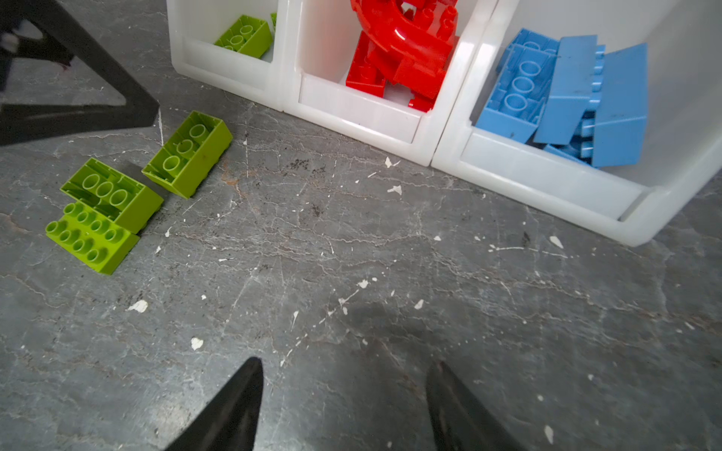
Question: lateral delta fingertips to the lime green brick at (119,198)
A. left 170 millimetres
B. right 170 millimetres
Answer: A.

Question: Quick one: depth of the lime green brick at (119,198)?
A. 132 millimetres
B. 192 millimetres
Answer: B.

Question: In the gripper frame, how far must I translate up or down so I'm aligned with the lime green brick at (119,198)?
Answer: Up 18 millimetres.

